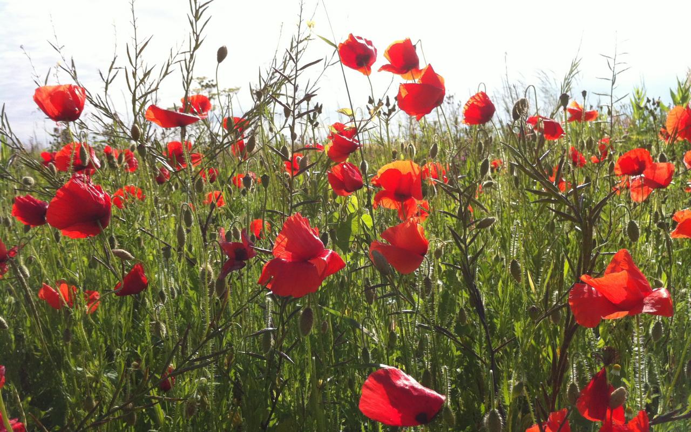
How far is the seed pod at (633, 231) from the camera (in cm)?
69.1
